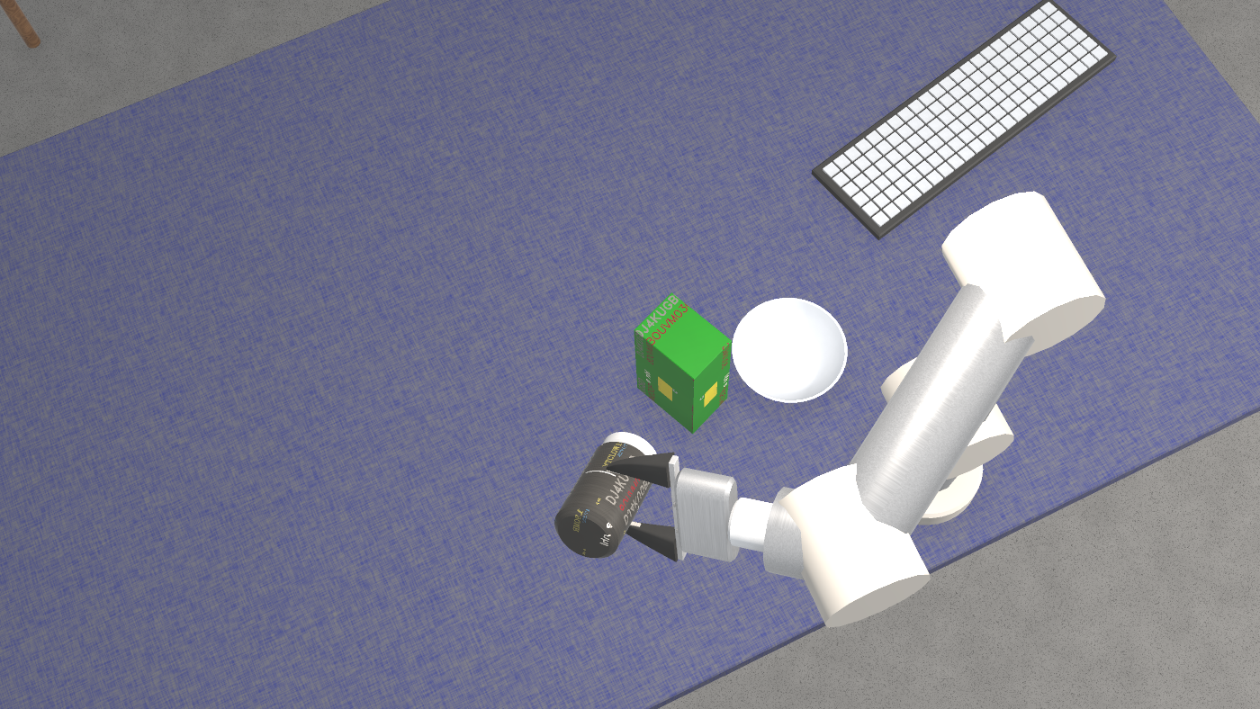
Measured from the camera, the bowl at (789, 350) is 1.91 m away.
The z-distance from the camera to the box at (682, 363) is 1.72 m.
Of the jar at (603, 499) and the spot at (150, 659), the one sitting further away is the spot at (150, 659).
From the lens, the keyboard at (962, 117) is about 2.02 m away.
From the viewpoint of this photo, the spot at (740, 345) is 1.89 m away.
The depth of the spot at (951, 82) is 2.05 m.
